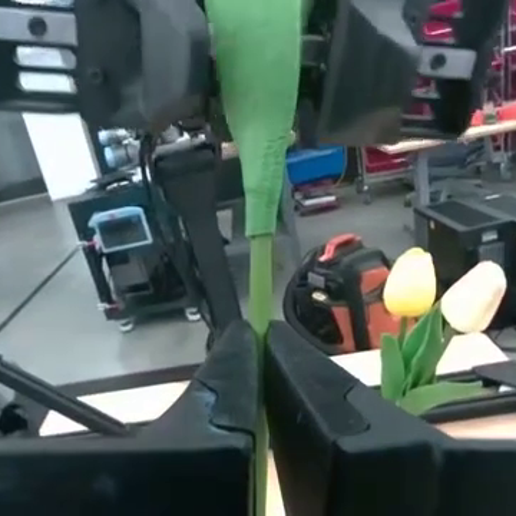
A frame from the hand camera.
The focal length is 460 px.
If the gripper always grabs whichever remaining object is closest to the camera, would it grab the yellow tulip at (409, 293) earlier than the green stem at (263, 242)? no
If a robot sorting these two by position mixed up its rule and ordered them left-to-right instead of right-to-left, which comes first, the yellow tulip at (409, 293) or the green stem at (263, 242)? the green stem
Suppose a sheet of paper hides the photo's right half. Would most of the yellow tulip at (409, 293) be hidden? yes
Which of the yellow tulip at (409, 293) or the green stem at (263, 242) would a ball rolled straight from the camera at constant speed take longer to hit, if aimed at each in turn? the yellow tulip
